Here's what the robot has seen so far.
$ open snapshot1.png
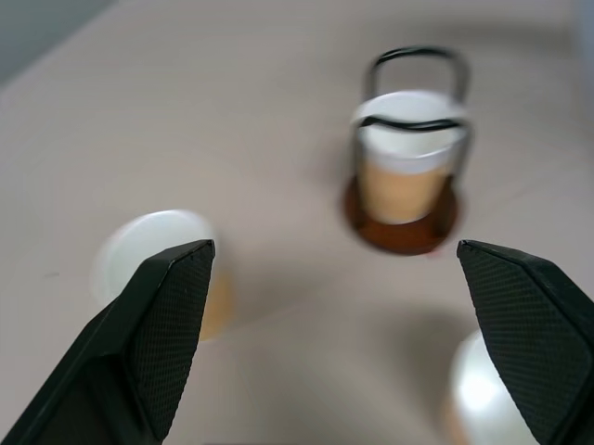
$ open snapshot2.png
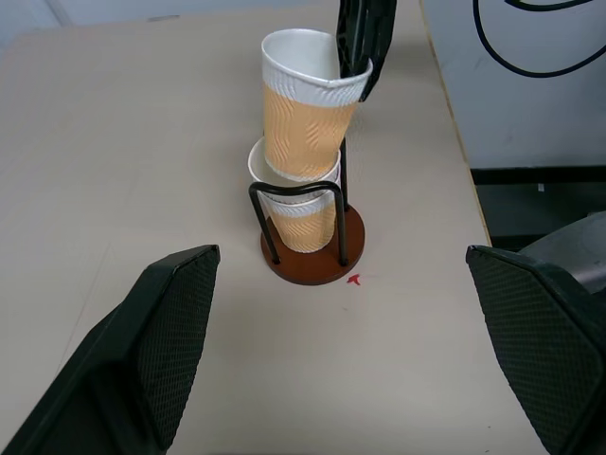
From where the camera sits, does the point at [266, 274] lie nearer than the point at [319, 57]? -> Nope.
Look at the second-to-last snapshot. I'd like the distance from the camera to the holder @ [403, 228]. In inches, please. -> Around 12.0 in.
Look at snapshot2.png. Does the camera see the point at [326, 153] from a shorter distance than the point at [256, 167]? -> Yep.
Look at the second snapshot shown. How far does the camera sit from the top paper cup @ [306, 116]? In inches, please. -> It's about 8.9 in away.
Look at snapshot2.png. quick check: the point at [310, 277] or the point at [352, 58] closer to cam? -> The point at [352, 58], I think.
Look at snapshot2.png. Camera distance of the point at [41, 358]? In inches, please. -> It's about 13.3 in away.
